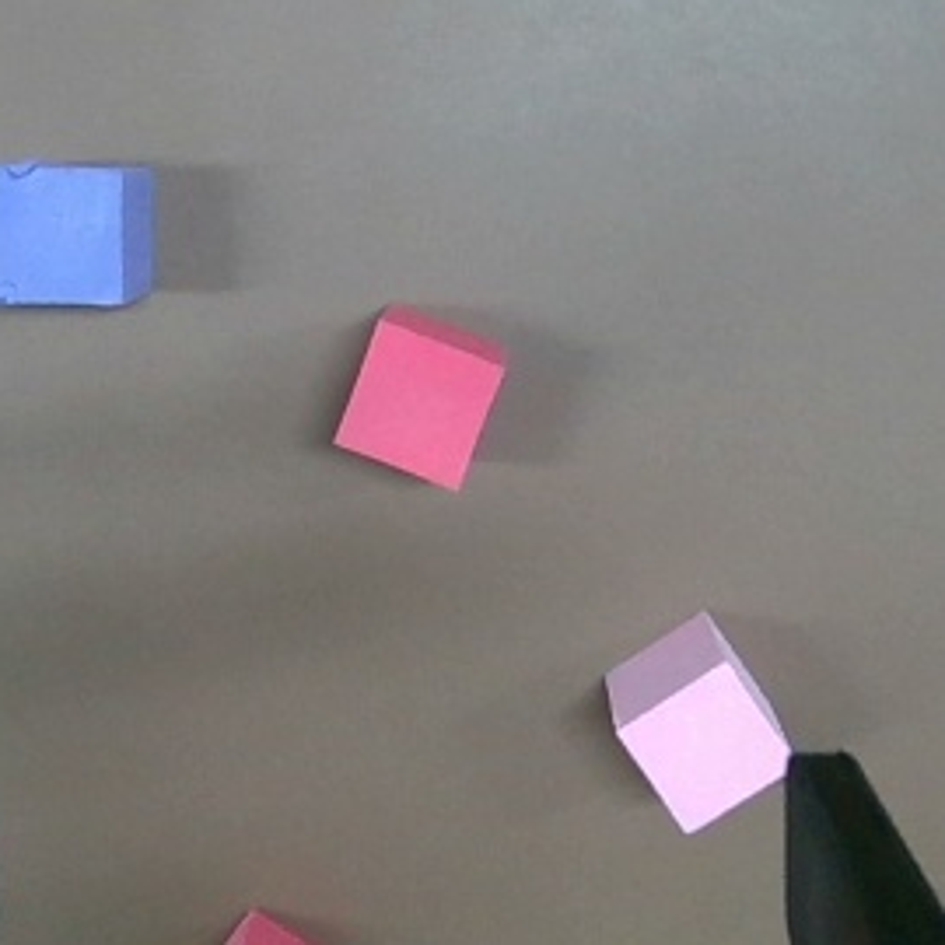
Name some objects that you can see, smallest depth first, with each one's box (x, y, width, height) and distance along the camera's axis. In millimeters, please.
pink cube: [336, 304, 172, 186]; 590 mm
light pink cube: [606, 612, 185, 221]; 595 mm

